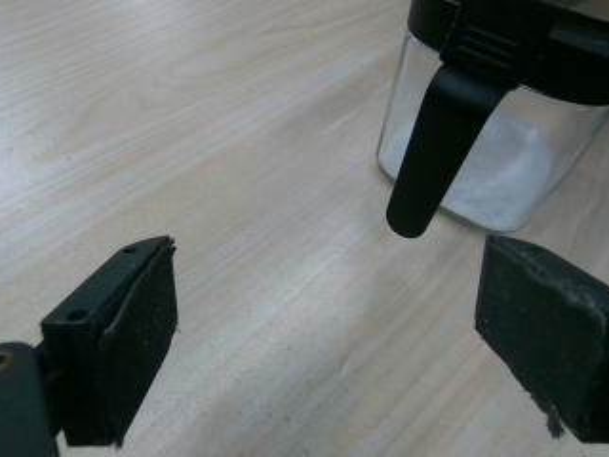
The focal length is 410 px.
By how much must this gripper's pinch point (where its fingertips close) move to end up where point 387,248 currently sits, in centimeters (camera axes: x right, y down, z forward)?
(2.6, 0.2, 5.8)

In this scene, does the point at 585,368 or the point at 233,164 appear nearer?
the point at 585,368

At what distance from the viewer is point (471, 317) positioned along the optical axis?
155 millimetres

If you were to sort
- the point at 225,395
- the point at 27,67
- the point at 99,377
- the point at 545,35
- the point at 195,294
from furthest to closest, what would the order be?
1. the point at 27,67
2. the point at 195,294
3. the point at 225,395
4. the point at 545,35
5. the point at 99,377

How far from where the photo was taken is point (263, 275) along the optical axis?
0.160 metres

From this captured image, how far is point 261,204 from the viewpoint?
0.591 ft

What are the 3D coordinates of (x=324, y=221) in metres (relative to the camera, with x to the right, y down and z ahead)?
(0.008, -0.003, 0.177)

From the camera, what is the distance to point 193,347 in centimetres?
14.1

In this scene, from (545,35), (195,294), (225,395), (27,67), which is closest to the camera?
(545,35)

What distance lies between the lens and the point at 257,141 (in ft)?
0.668

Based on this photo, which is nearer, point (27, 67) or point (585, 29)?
point (585, 29)

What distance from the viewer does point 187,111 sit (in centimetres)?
21.5

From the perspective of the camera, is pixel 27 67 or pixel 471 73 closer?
pixel 471 73

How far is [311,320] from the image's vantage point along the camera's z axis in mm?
150

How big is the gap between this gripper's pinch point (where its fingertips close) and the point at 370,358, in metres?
0.051

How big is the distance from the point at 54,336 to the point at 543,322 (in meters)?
0.082

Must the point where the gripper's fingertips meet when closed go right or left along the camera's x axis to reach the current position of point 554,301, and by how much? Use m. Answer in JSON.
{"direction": "right", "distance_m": 0.036}

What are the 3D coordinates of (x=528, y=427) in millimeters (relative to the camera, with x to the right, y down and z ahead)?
(71, 63, 132)

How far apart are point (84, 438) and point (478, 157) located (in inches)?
5.74

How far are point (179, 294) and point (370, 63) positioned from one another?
18.2 cm

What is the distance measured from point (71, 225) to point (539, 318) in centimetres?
16.7

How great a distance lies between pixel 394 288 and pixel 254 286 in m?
0.054

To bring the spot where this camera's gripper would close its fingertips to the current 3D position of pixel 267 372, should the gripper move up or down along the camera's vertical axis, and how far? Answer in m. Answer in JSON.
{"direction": "down", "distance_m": 0.042}

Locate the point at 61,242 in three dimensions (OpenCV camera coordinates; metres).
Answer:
(-0.097, 0.006, 0.162)

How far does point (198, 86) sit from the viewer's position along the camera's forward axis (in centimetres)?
22.9

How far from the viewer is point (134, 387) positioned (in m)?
0.075
